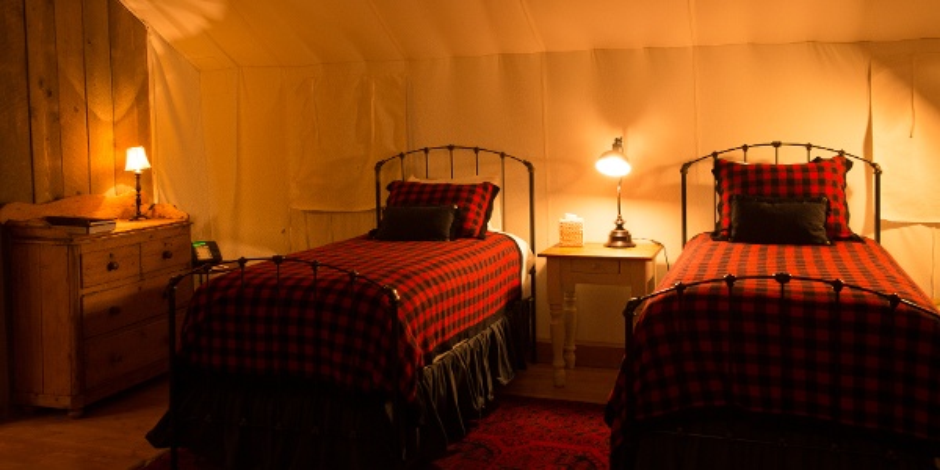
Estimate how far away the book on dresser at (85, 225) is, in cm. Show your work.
Opposite edges: (46, 223), (116, 226)
Physical size ≈ 30.7 cm
Size in the image = √((116 − 46)² + (226 − 223)²) = 70 px
Focal length ≈ 870 px
Distance = focal length × physical size ÷ size in the image = 870 × 30.7 ÷ 70 = 381.6 cm
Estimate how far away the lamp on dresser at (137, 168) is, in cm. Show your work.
Opposite edges: (137, 145), (137, 219)
Physical size ≈ 38.6 cm
Size in the image = 219 − 145 = 74 px
Distance = focal length × physical size ÷ size in the image = 870 × 38.6 ÷ 74 = 453.8 cm
